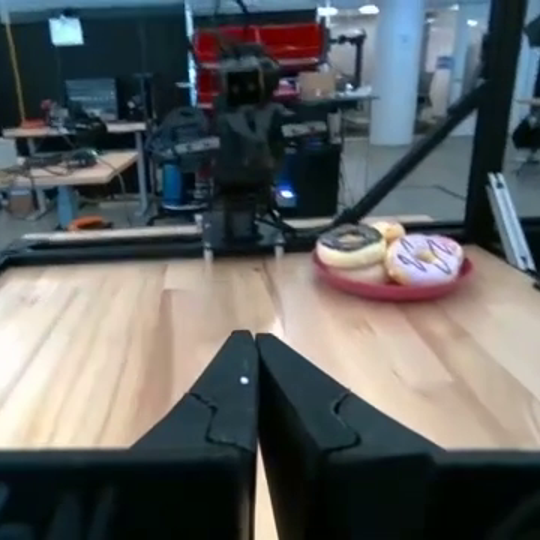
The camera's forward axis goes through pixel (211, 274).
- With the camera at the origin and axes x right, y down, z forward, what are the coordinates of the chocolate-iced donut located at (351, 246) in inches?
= (6.6, -1.3, 22.8)
